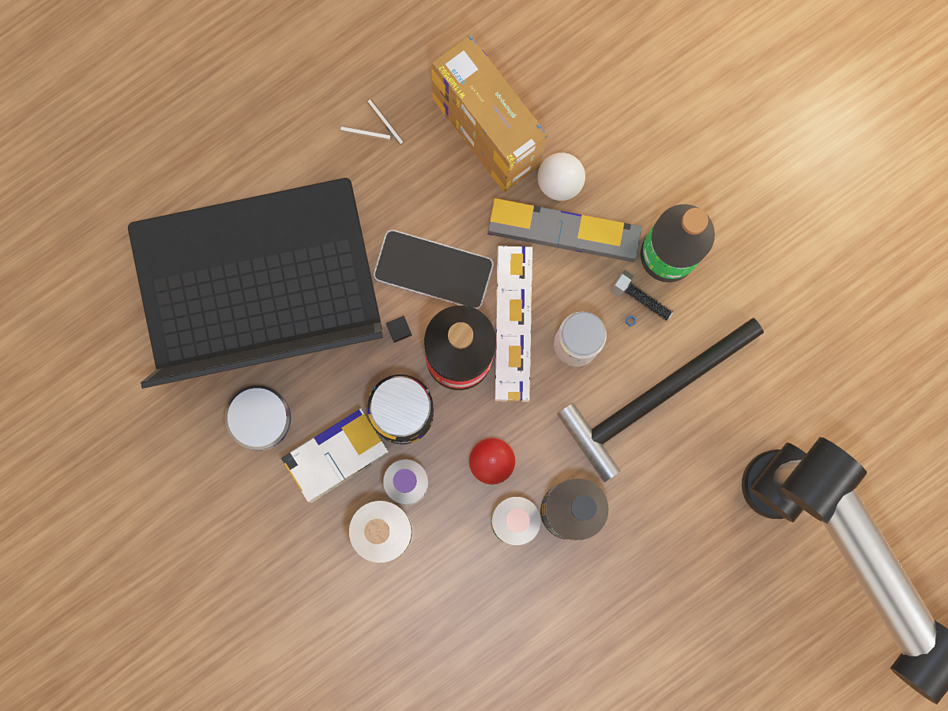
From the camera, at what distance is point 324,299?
9.042ft

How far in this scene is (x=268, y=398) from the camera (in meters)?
2.72

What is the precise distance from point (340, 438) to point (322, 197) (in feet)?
1.08

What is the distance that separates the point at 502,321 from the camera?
2.73 metres

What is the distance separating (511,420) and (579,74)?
0.48 metres

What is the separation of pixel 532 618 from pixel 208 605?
428 millimetres

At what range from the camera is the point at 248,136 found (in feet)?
9.14

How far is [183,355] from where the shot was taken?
2747 millimetres

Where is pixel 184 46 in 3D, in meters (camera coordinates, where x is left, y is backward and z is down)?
(0.390, -2.796, -0.417)

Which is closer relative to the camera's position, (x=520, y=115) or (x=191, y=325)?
(x=520, y=115)

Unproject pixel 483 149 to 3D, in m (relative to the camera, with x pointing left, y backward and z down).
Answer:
(-0.012, -2.691, -0.267)

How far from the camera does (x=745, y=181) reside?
2791 mm

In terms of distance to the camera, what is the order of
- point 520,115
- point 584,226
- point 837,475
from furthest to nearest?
1. point 584,226
2. point 520,115
3. point 837,475

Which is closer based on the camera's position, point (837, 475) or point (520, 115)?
point (837, 475)

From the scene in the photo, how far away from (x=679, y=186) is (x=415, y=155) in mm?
358

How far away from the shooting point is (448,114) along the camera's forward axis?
9.063 feet

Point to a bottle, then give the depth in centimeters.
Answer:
(574, 509), 244.9 centimeters

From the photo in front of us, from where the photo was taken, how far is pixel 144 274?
2.76m
